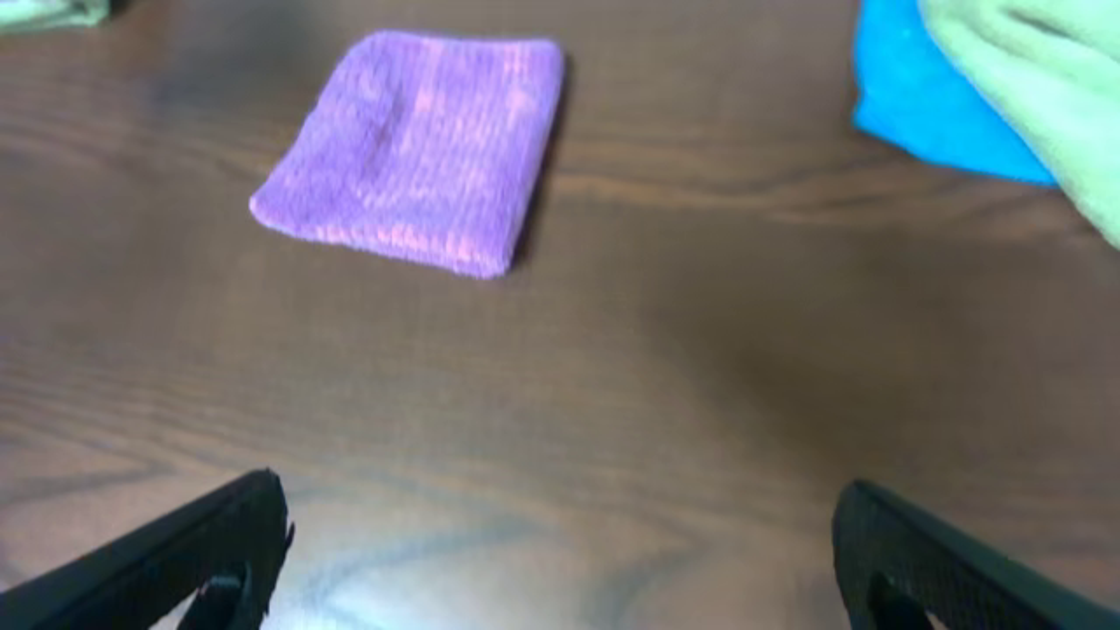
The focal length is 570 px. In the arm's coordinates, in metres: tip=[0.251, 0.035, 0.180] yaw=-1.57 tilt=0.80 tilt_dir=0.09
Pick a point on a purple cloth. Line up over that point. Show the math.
Purple cloth: at (403, 181)
Going straight down, the gripper lands at: (592, 527)
Gap right in the image ~ -0.105 m
Gap up in the image ~ 0.187 m
Image right, in the arm's axes = (cos(yaw), sin(yaw)) = (cos(-1.57), sin(-1.57)) = (0.001, -1.000)
Image up, in the arm's axes = (-sin(yaw), cos(yaw)) = (1.000, 0.001)
Move = gap right * image right + gap up * image up = -0.105 * (0.001, -1.000) + 0.187 * (1.000, 0.001) = (0.187, 0.105) m
New position = tip + move = (0.251, 0.035) + (0.187, 0.105) = (0.438, 0.140) m
Length of the move = sqrt(0.187**2 + 0.105**2) = 0.214 m
Lined up before the move (within 0.02 m)? 0.214 >= 0.02, so no
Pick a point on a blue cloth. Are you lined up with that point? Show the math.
Blue cloth: at (923, 107)
Going straight down, the gripper lands at: (592, 527)
Gap right in the image ~ 0.199 m
Gap up in the image ~ 0.229 m
Image right, in the arm's axes = (cos(yaw), sin(yaw)) = (cos(-1.57), sin(-1.57)) = (0.001, -1.000)
Image up, in the arm's axes = (-sin(yaw), cos(yaw)) = (1.000, 0.001)
Move = gap right * image right + gap up * image up = 0.199 * (0.001, -1.000) + 0.229 * (1.000, 0.001) = (0.229, -0.199) m
New position = tip + move = (0.251, 0.035) + (0.229, -0.199) = (0.480, -0.164) m
Length of the move = sqrt(0.229**2 + (-0.199)**2) = 0.303 m
Lined up (within 0.02 m)? 0.303 >= 0.02, so no
